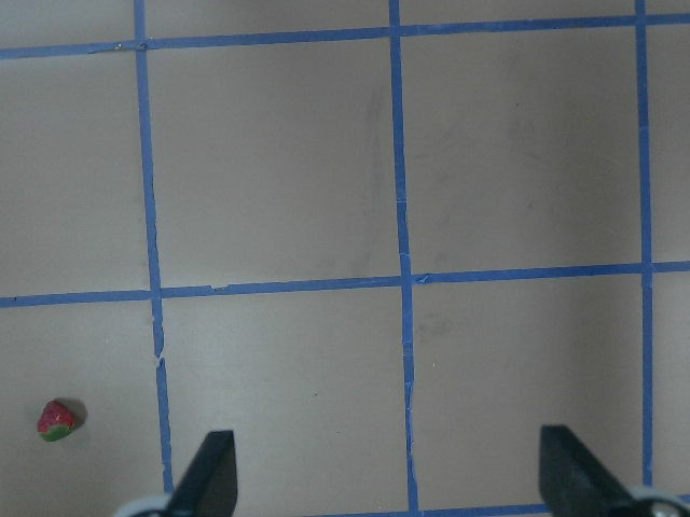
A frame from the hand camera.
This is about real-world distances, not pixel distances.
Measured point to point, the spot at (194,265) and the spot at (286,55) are 22 cm apart.
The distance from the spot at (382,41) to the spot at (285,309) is 27 cm.
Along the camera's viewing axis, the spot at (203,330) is 49 cm out.
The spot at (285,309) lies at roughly 49 cm from the camera.
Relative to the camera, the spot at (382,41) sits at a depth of 47 cm.
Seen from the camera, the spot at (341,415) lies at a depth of 50 cm.
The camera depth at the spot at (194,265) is 48 cm.
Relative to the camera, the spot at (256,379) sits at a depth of 49 cm.
